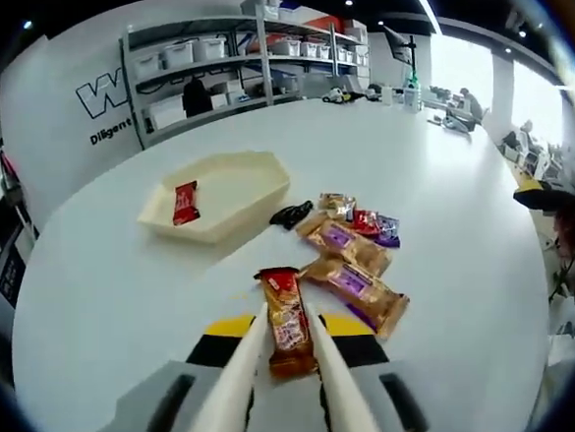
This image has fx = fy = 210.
closest to cam between the point at 155,288 and the point at 161,70?
1) the point at 155,288
2) the point at 161,70

1)

what's the real distance the point at 170,98 to the point at 160,284
1) 3741 mm
2) 6687 mm
3) 2093 mm
4) 11952 mm

3)

Report the point-to-point distance between the point at 367,222 and the point at 121,277.
1) 140 mm
2) 280 mm

2)

How long would a straight line from the point at 155,288 to the point at 411,249 be?
1) 255 mm
2) 360 mm

1)

please estimate depth for the point at 367,222
1) 198 mm
2) 104 mm

1)

Where along the depth axis is the point at 411,249, counting from the camera?
1) 177 mm
2) 125 mm

1)

